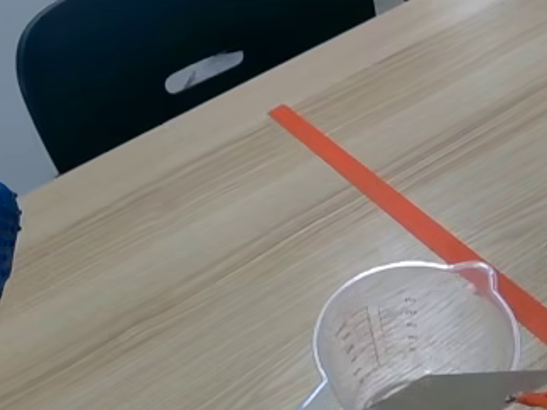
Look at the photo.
spatial distance the spoon cup @ [419, 360] to the spot at pixel [194, 61]:
54.8 cm
depth at the spoon cup @ [419, 360]:
37.9 cm
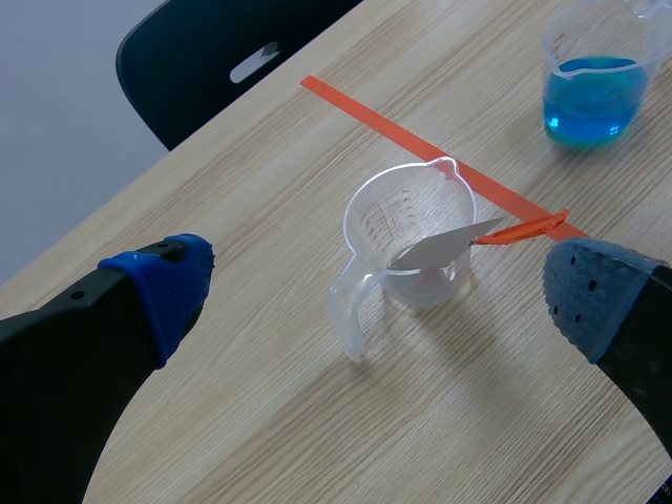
spatial distance the empty cup @ [404, 236] to the spot at pixel [70, 394]:
31.6 cm
depth at the empty cup @ [404, 236]:
36.6 cm
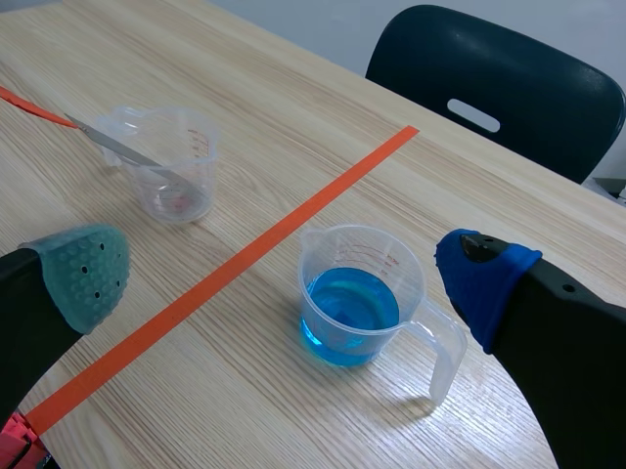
spatial distance the spot at pixel [293, 224] to the spot at pixel [233, 38]:
44.8 cm
depth at the spot at pixel [128, 125]:
36.9 cm
